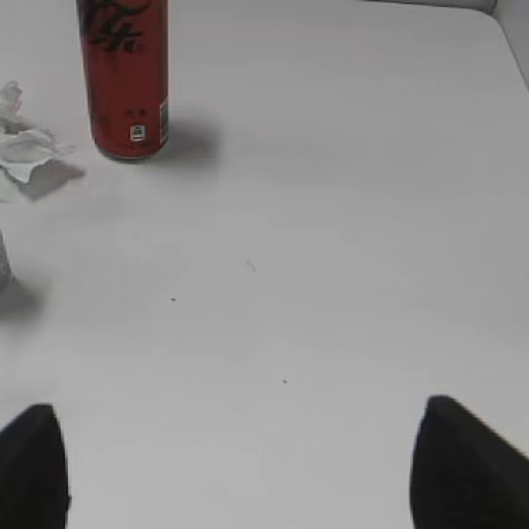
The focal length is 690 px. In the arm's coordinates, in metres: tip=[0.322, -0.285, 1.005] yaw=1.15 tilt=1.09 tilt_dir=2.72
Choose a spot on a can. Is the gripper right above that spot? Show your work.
Can: pixel (126, 74)
Spot straight below the gripper: below the picture
Offset right in the picture ≈ -0.070 m
Offset up in the picture ≈ 0.337 m
Picture right, in the arm's axes = (cos(yaw), sin(yaw)) = (cos(1.15), sin(1.15)) = (0.408, 0.913)
Picture up, in the arm's axes = (-sin(yaw), cos(yaw)) = (-0.913, 0.408)
Move = offset right · picture right + offset up · picture up = -0.070 · (0.408, 0.913) + 0.337 · (-0.913, 0.408) = (-0.336, 0.074) m
New position = tip + move = (0.322, -0.285) + (-0.336, 0.074) = (-0.014, -0.211) m
Length of the move = √((-0.336)² + 0.074²) = 0.344 m
Lined up (within 0.02 m)? 0.344 ≥ 0.02, so no
